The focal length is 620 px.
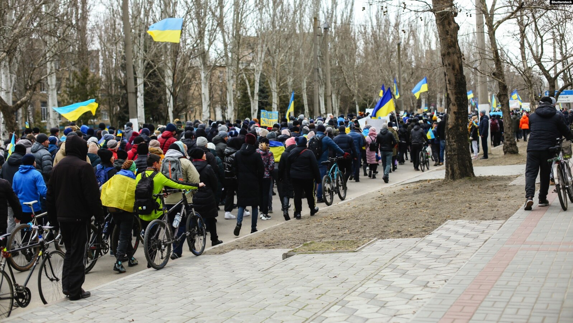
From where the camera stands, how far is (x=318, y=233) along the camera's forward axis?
35.3 feet

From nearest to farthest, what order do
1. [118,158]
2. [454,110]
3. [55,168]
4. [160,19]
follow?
[55,168], [118,158], [454,110], [160,19]

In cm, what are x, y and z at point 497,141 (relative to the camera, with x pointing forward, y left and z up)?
(3531, -1201, 114)

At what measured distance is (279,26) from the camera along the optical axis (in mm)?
50844

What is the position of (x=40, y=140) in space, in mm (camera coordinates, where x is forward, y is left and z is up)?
(11945, 4746, 412)

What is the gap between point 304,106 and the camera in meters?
66.2

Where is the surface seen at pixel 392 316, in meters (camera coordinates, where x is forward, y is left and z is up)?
(5.69, -0.97, -1.42)

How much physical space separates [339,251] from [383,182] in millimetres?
11542

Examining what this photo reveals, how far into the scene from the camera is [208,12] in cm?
4069

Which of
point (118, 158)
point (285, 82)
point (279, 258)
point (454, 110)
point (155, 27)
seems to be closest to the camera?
point (279, 258)

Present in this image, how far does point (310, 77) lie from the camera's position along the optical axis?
69500 mm

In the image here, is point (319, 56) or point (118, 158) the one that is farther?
point (319, 56)

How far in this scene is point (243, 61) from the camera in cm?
6244

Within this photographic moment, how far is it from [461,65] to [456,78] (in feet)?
1.31

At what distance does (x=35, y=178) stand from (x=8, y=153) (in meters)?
5.60

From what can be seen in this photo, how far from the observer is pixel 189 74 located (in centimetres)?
5494

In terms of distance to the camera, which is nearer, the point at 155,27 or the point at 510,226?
the point at 510,226

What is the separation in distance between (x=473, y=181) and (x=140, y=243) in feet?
27.3

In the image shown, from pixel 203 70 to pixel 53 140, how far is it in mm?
28039

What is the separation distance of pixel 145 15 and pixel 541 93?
24.6m

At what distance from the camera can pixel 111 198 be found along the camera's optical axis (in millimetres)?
9422

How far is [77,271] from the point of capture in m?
7.43

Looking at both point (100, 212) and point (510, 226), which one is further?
point (510, 226)
